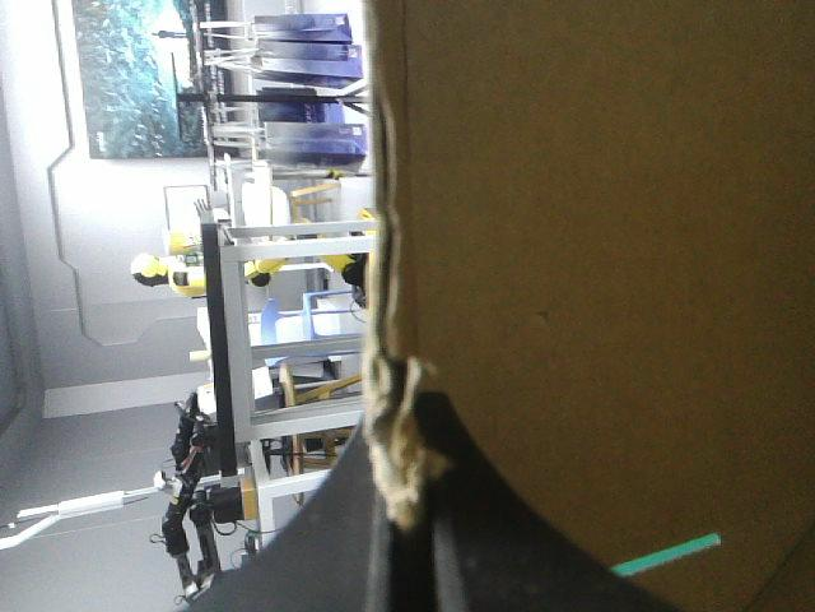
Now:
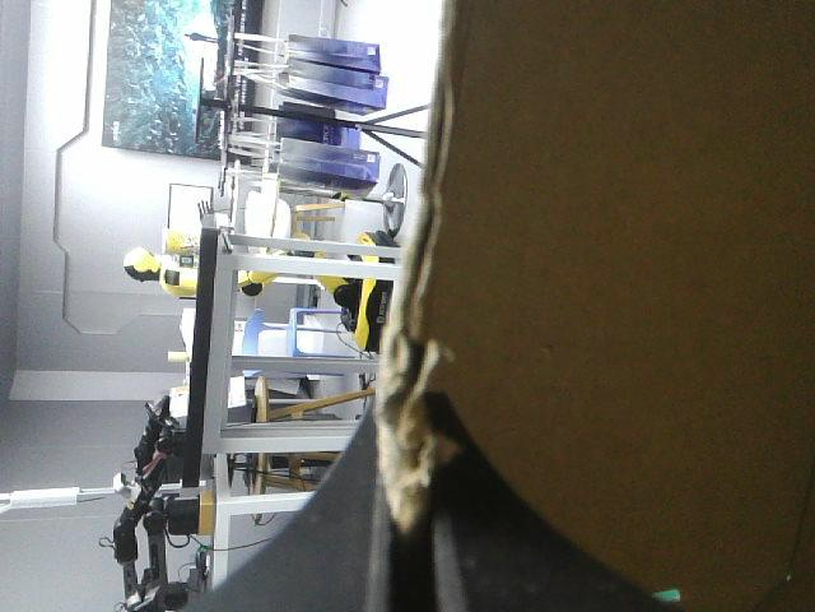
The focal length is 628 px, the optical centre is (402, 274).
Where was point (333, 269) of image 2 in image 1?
[337, 247]
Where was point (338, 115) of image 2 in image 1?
[317, 92]
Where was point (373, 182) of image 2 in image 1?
[363, 155]
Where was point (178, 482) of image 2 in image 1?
[218, 473]
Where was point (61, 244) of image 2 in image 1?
[68, 261]
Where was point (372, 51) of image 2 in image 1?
[341, 21]
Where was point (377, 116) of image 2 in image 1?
[356, 87]
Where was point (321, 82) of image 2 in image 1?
[295, 60]
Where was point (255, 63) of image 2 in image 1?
[226, 50]
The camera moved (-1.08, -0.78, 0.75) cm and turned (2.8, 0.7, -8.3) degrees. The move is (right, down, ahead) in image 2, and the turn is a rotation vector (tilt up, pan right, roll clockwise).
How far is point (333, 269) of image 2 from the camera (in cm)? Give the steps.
Match in image 1: (337, 247)
Lens distortion: small
Corrected for the turn = (337, 247) rotated by (-2.8, -0.7, 8.3) degrees = (332, 268)
Shift in x = 332 - 333 = -1 px, too small to triangulate
Depth ~ 194.7 cm
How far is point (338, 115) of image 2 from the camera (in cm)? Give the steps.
Match in image 1: (317, 92)
Lens distortion: small
Corrected for the turn = (317, 92) rotated by (-2.8, -0.7, 8.3) degrees = (335, 114)
Shift in x = 335 - 338 = -3 px, too small to triangulate
Depth ~ 254.1 cm
